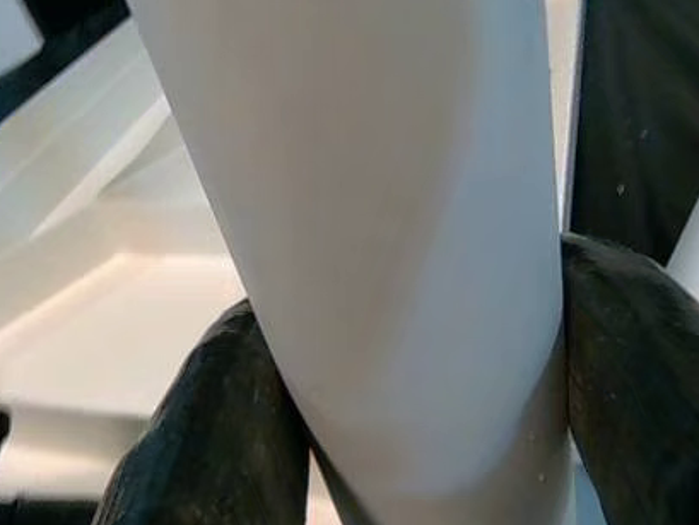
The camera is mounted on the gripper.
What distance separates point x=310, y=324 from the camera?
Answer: Approximately 6.6 cm.
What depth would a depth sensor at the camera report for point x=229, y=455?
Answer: Approximately 6.2 cm.
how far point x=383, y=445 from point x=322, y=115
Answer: Approximately 3.5 cm.
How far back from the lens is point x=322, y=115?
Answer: Approximately 5.5 cm.
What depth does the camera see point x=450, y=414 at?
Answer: Approximately 6.9 cm.
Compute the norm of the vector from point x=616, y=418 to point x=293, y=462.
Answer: Approximately 3.3 cm.
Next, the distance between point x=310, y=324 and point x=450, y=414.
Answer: Approximately 1.7 cm.
